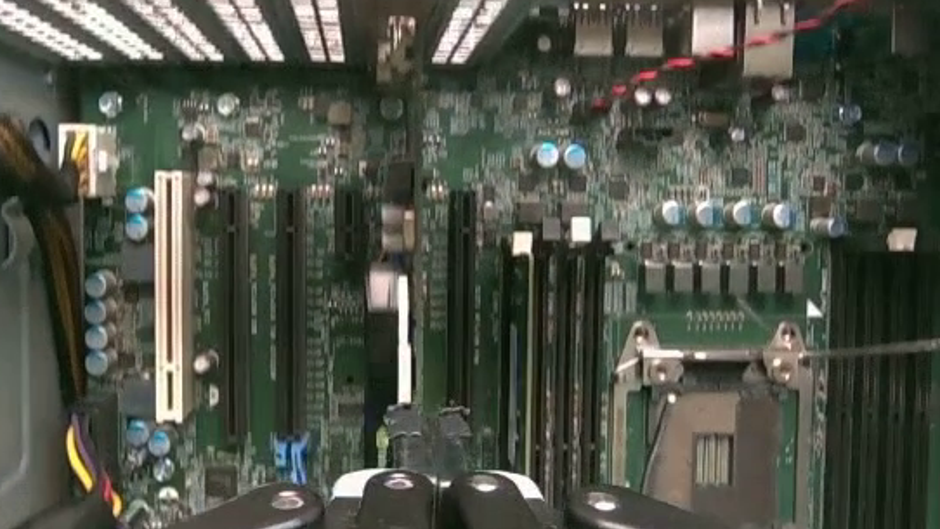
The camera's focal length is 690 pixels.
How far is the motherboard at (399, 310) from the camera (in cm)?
25.3
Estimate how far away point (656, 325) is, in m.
0.252
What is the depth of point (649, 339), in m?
0.251
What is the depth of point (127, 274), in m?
0.241
